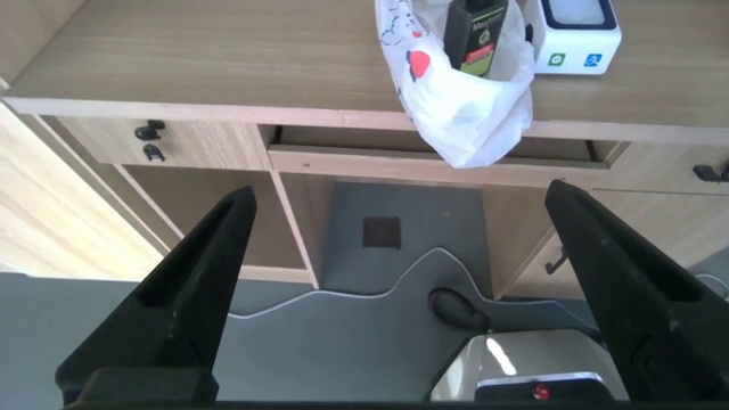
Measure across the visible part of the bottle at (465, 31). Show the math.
Real span ≈ 6.5 cm
Endpoints: (445, 26), (497, 39)
Span in pixels = sqrt((497 - 445)^2 + (39 - 26)^2) = 54 px
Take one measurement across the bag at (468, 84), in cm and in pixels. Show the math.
Real span ≈ 14.0 cm
Endpoints: (395, 84), (529, 84)
Span in pixels = 529 - 395 = 134 px
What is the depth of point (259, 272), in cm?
102.6
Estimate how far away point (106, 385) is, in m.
0.07
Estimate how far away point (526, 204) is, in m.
0.82
